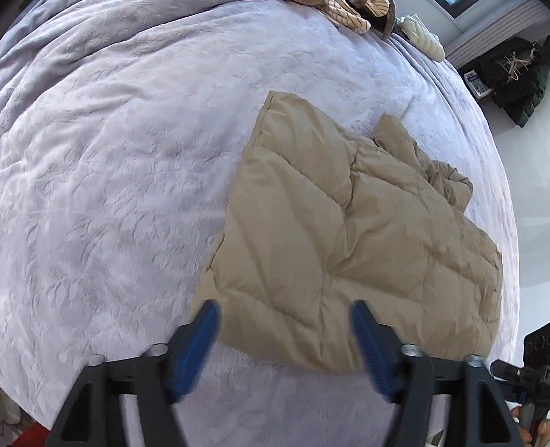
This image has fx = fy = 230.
Tell me how far into the scene the spot at x=346, y=369 sits, measured from the camera.
18 centimeters.
Tell me how far into the scene the spot at x=431, y=234 sits, measured from the camera.
21 centimeters.
Tell me how far into the scene the spot at x=356, y=219 sits, measured from the camera.
21 centimeters.
